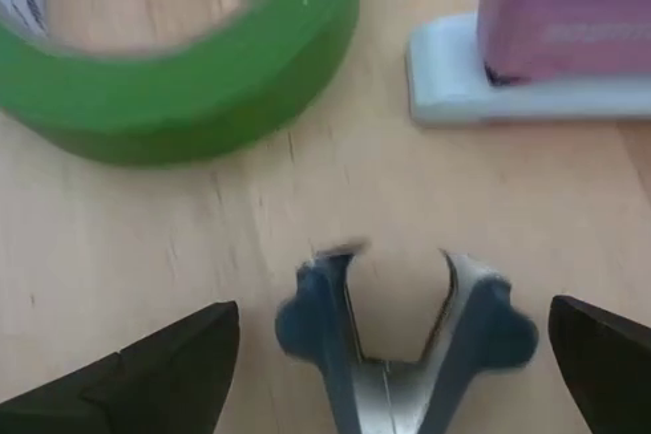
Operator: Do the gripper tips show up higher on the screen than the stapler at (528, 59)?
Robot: No.
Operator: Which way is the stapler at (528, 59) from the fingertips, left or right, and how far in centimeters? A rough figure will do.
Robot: Right: 3 cm.
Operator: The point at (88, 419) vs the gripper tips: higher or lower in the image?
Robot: Lower.
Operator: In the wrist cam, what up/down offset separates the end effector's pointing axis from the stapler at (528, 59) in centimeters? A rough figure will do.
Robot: Up: 6 cm.
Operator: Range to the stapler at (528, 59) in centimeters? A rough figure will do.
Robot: ~10 cm.
